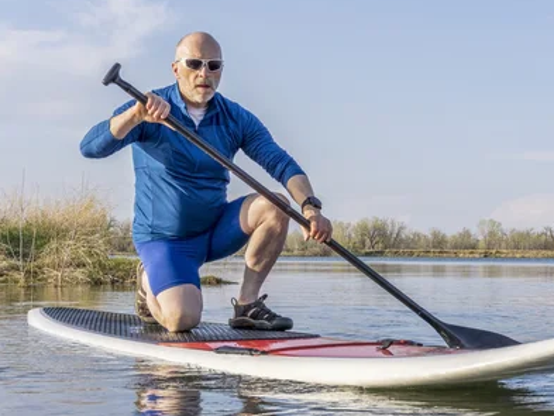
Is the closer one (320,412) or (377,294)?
(320,412)

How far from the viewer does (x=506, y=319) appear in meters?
8.05

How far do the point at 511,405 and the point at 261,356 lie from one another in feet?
4.46

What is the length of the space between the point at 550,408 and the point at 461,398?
40cm

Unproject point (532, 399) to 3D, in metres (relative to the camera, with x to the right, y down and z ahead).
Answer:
(1.10, 0.83, 3.66)

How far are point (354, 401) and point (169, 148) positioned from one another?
2321 mm

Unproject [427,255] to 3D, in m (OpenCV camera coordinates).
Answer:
(9.25, 2.94, 51.93)

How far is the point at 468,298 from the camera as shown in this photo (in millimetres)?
11251

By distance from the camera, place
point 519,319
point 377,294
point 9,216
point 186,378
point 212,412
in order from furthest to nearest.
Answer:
point 9,216 → point 377,294 → point 519,319 → point 186,378 → point 212,412

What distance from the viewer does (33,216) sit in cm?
1579

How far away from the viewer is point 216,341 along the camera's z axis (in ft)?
16.3

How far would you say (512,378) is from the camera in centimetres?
388

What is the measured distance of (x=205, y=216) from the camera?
18.3ft

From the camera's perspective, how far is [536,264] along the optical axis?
35127mm

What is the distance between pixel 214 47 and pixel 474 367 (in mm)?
2644

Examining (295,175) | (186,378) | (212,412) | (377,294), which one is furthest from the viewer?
(377,294)

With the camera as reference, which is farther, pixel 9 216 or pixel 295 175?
pixel 9 216

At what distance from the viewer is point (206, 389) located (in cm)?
394

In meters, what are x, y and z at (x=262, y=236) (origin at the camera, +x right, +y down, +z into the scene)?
(-0.09, 0.18, 5.40)

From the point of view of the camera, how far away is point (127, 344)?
5.30m

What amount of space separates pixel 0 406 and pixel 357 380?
1.58 metres

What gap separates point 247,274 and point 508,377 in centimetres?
217
